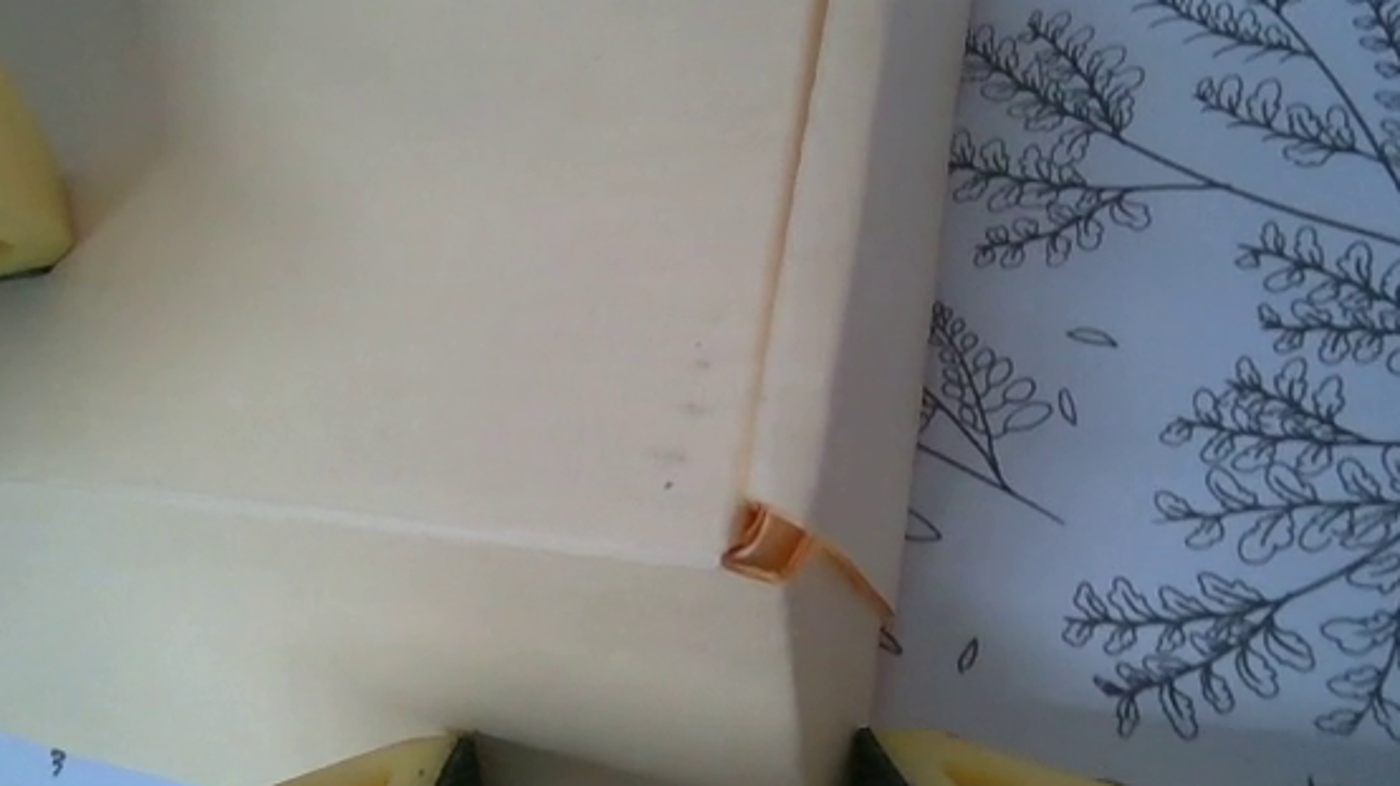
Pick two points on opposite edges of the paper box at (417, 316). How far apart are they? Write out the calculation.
True span ≈ 9.3 cm
Opposite edges: (57, 273), (917, 377)
Span in the image = √((917 − 57)² + (377 − 273)²) = 866 px
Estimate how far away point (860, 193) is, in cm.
8.0
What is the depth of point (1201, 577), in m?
0.09
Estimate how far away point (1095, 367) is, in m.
0.10
